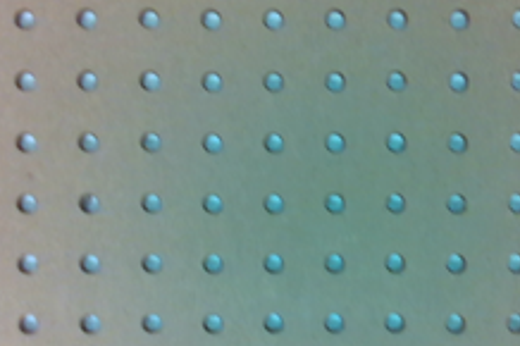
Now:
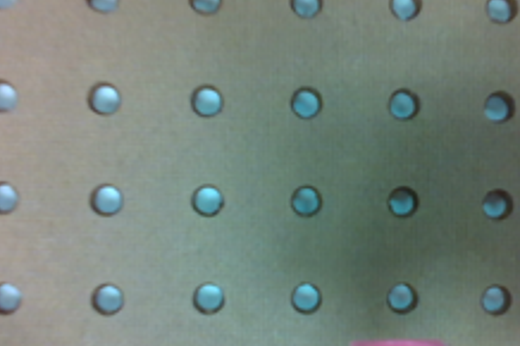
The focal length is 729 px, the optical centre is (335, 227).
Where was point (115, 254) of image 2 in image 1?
out of view
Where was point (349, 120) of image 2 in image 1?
out of view
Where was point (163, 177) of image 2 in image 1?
out of view
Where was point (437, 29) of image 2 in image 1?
out of view
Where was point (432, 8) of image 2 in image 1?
out of view
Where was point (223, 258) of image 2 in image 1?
out of view
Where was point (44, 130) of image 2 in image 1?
out of view
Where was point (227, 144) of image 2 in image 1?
out of view
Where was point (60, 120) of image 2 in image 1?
out of view
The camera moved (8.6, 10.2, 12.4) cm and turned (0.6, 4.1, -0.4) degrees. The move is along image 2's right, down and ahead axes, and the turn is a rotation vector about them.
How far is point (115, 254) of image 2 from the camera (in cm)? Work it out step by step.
Same point in image 1: out of view, so can't triangulate
Depth ~ 18.7 cm
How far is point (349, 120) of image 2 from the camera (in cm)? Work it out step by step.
Same point in image 1: out of view, so can't triangulate
Depth ~ 18.9 cm
